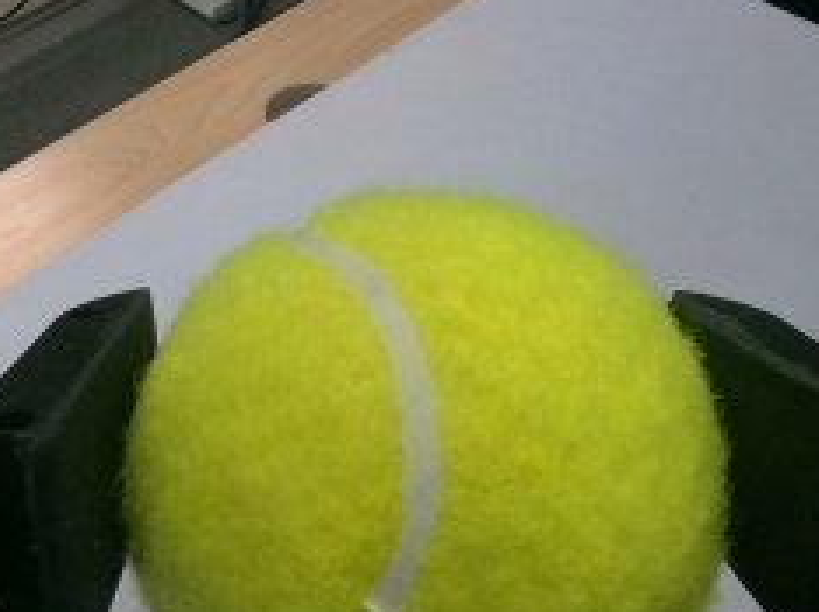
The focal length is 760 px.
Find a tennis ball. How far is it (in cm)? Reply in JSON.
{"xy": [425, 501], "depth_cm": 7.2}
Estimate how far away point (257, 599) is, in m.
0.077
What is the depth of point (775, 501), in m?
0.087
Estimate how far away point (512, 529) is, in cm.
7.2
